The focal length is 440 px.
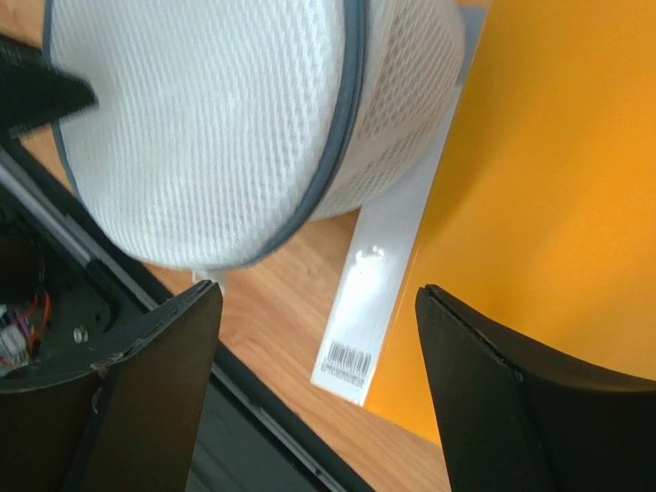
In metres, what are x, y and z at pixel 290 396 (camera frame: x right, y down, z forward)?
(-0.025, 0.100, 0.291)

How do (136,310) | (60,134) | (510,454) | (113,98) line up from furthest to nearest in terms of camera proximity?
(136,310), (60,134), (113,98), (510,454)

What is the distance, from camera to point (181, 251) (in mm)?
172

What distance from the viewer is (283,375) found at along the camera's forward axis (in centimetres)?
29.3

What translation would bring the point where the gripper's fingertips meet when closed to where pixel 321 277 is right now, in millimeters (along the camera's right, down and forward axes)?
(0, 3, 133)

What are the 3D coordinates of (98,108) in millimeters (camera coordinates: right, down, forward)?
(-97, -58, 183)

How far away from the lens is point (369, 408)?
255mm

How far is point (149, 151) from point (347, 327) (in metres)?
0.15

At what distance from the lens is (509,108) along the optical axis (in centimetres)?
22.6

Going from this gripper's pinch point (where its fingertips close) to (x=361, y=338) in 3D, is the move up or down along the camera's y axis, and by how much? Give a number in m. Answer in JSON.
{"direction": "down", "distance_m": 0.037}

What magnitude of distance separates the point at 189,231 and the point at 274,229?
0.04 metres

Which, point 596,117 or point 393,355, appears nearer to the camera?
point 596,117

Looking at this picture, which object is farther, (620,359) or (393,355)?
(393,355)

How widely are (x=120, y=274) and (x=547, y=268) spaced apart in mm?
301

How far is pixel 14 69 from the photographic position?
6.08 inches

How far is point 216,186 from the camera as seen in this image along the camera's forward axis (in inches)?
6.24

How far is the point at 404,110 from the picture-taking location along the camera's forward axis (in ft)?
0.55

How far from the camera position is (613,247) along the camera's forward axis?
0.689 feet

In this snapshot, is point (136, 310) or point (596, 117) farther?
point (136, 310)

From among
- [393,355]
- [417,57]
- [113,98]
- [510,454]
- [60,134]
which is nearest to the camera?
[510,454]

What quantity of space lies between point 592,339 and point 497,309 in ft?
0.14

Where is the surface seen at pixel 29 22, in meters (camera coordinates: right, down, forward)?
(-0.266, -0.199, 0.382)

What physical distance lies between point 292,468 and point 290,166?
227 millimetres

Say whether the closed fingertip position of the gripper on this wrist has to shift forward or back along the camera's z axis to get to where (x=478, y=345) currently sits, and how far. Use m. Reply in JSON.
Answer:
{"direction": "back", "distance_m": 0.056}

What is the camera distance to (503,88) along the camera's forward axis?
22.7 centimetres

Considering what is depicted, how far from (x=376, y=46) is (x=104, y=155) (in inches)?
4.88

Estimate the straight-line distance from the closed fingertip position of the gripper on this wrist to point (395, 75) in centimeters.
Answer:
8.0
